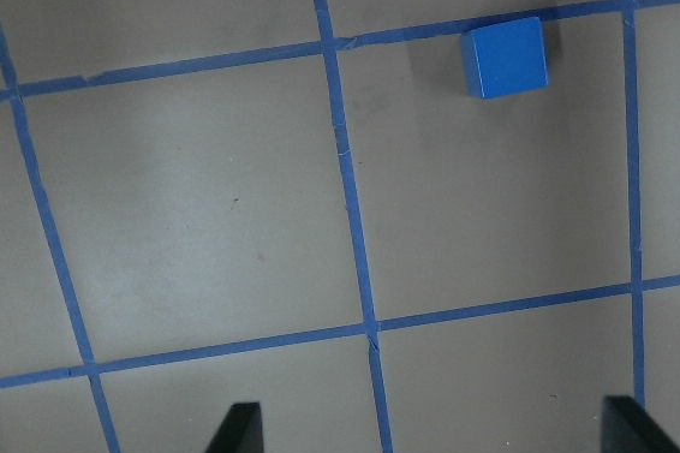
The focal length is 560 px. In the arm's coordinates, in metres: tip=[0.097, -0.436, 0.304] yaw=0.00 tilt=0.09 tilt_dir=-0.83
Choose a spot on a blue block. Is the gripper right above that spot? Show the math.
Blue block: pixel (502, 54)
Where the gripper would land: (382, 218)
Error right in the image ≈ 0.088 m
Error up in the image ≈ 0.126 m
Image right, in the arm's axes = (cos(yaw), sin(yaw)) = (cos(0.00), sin(0.00)) = (1.000, 0.000)
Image up, in the arm's axes = (-sin(yaw), cos(yaw)) = (0.000, 1.000)
Move = error right * image right + error up * image up = 0.088 * (1.000, 0.000) + 0.126 * (0.000, 1.000) = (0.088, 0.126) m
New position = tip + move = (0.097, -0.436) + (0.088, 0.126) = (0.185, -0.310) m
Distance to move = sqrt(0.088^2 + 0.126^2) = 0.154 m
Lined up (within 0.02 m)? 0.154 >= 0.02, so no
